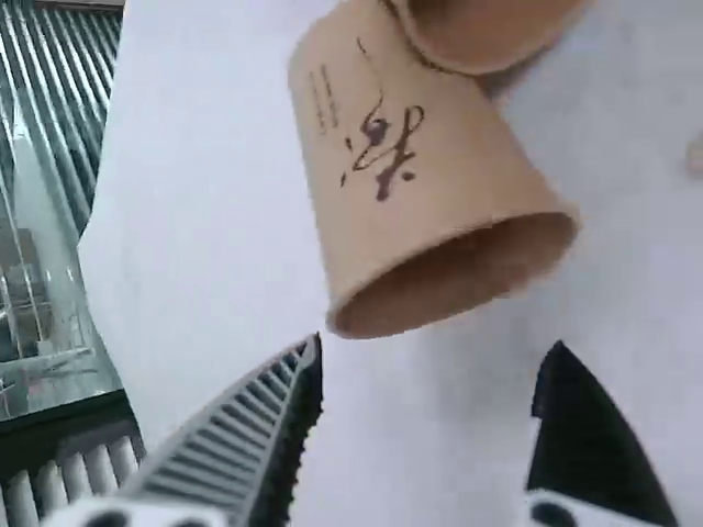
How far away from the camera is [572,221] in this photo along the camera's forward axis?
117mm

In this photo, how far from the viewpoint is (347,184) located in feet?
0.41

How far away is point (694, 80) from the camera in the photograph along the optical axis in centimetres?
11.8

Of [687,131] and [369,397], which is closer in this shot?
[687,131]

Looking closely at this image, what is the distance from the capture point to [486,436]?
0.17 m

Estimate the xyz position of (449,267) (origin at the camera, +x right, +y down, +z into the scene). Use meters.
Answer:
(0.034, 0.003, 0.155)

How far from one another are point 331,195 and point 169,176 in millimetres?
245

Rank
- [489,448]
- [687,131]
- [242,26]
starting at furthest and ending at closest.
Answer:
1. [242,26]
2. [489,448]
3. [687,131]

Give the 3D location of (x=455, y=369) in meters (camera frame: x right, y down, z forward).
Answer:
(0.041, 0.040, 0.181)

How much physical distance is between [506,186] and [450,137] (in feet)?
0.06

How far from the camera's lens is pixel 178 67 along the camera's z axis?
312 millimetres

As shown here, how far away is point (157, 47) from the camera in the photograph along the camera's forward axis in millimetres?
328

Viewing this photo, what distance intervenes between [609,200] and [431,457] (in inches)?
4.62

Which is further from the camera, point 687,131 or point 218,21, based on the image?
point 218,21

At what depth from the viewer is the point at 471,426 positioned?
0.18 meters

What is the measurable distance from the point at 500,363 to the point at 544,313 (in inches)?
0.97

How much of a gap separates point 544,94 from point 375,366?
123 millimetres

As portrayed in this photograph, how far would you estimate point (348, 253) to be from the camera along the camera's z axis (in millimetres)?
120

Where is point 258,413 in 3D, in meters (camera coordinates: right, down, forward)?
(-0.017, 0.033, 0.105)

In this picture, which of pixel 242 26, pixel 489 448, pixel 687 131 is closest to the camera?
pixel 687 131

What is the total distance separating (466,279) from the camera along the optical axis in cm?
15.4

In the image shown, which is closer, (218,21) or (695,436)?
(695,436)

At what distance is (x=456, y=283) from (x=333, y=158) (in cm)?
5.6
